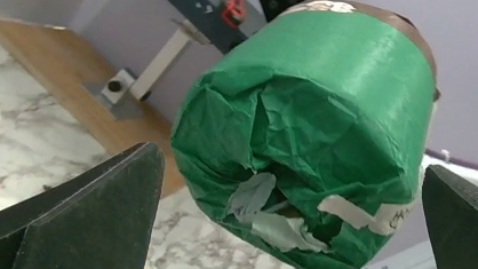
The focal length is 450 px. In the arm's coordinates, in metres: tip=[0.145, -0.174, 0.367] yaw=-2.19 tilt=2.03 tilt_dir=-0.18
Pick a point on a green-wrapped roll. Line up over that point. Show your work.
Green-wrapped roll: at (300, 134)
Going straight down, the gripper lands: below the picture
Offset right in the picture ≈ -0.002 m
Offset up in the picture ≈ 0.027 m
Picture right, in the arm's axes = (cos(yaw), sin(yaw)) = (cos(-2.19), sin(-2.19)) = (-0.580, -0.814)
Picture up, in the arm's axes = (-sin(yaw), cos(yaw)) = (0.814, -0.580)
Move = offset right × picture right + offset up × picture up = -0.002 × (-0.580, -0.814) + 0.027 × (0.814, -0.580) = (0.023, -0.014) m
Goal = tip + move = (0.145, -0.174) + (0.023, -0.014) = (0.168, -0.188) m
Length of the move = √(0.023² + (-0.014)²) = 0.027 m
Already lined up (within 0.02 m)? 0.027 ≥ 0.02, so no
